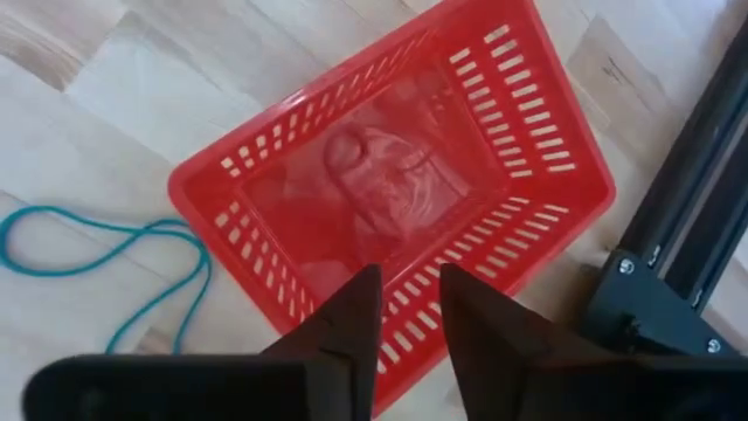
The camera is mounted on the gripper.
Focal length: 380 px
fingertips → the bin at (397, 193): 9 cm
